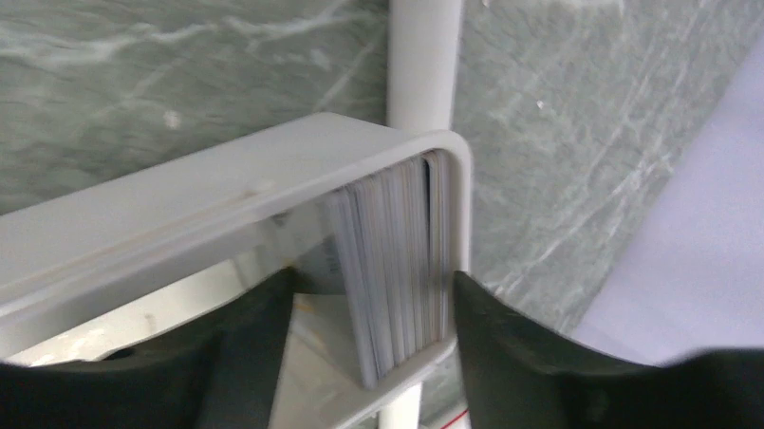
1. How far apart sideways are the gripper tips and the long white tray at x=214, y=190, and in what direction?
3.8cm to the left.
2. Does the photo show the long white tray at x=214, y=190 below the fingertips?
No.
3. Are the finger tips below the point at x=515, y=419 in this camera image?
No.
